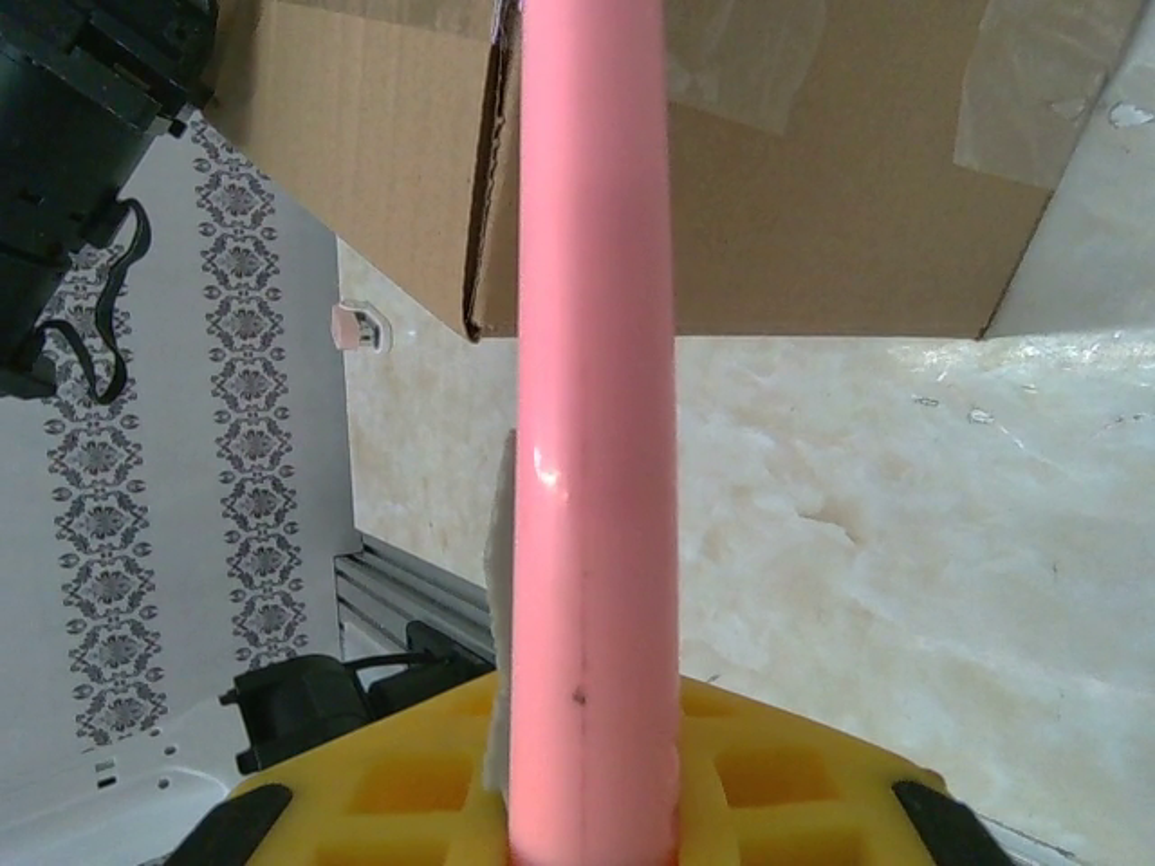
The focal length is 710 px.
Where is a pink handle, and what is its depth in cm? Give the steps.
Position in the image: (596, 587)
Edge pixels: (518, 433), (674, 433)
Size in the image = 674 - 518 = 156 px
Actual size ~ 1.2 cm
Distance = focal length * actual size / size in the image = 710 * 1.2 / 156 = 5.5 cm
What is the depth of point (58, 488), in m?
0.614
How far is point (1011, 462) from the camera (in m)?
0.198
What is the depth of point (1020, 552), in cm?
19.8
